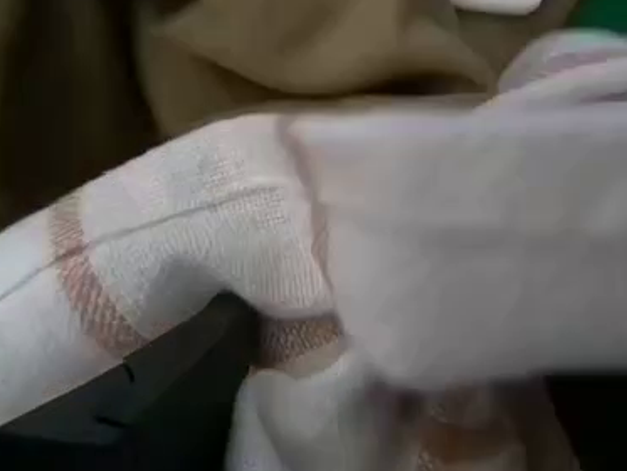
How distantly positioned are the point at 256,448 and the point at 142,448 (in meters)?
0.032

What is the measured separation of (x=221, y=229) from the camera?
97 millimetres

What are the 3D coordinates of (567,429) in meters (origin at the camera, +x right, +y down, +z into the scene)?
(0.045, 0.034, 0.093)

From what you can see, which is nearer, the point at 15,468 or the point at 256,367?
the point at 15,468

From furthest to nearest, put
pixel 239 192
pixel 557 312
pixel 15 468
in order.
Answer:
pixel 239 192
pixel 557 312
pixel 15 468

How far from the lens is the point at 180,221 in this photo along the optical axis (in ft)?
0.322

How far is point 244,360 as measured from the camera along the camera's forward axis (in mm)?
97

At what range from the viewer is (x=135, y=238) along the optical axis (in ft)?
0.326

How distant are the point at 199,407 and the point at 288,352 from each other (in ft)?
0.076

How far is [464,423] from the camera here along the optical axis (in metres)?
0.093

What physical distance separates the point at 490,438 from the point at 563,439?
15 mm

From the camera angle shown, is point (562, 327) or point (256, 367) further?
point (256, 367)

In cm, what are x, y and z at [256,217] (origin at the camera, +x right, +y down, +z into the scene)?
(-1.0, -0.3, 9.5)

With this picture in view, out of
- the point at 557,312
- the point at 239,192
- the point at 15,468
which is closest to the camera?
the point at 15,468

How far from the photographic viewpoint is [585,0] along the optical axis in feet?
0.551

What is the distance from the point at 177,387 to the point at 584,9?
16.9 centimetres

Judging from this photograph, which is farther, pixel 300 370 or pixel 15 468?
pixel 300 370

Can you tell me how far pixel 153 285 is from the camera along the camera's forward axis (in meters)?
0.099

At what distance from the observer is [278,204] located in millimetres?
94

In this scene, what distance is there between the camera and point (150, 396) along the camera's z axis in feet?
0.218

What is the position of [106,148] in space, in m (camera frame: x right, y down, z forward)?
(-0.063, -0.026, 0.169)
